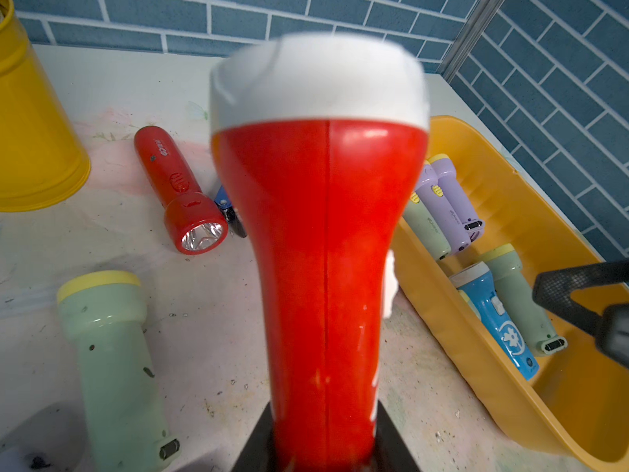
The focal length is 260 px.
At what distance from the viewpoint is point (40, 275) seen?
0.665ft

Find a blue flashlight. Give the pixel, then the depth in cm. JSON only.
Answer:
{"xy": [497, 326], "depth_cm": 25.5}

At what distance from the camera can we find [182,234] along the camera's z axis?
21.6 cm

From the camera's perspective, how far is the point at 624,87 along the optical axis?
45.5 cm

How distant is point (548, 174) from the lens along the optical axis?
56.4cm

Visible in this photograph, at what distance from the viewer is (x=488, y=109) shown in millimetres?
637

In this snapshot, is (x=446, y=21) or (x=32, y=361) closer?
(x=32, y=361)

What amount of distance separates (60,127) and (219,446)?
0.842 ft

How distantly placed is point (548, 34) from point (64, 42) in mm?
799

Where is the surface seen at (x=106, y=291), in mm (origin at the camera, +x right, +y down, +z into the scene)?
(-132, 33, 171)

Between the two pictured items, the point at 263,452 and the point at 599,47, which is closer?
the point at 263,452

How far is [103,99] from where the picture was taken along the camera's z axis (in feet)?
1.01

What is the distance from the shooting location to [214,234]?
0.776 ft

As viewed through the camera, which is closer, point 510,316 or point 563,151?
point 510,316

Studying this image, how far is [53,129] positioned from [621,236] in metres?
0.84

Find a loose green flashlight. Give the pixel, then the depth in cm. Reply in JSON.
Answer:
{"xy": [113, 359], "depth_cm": 15.9}

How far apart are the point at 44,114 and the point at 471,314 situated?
0.35 meters

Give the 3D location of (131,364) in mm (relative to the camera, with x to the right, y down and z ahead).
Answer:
(-112, 74, 162)

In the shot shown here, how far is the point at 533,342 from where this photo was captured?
0.880 ft

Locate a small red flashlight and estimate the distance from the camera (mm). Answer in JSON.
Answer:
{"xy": [179, 192], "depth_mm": 230}
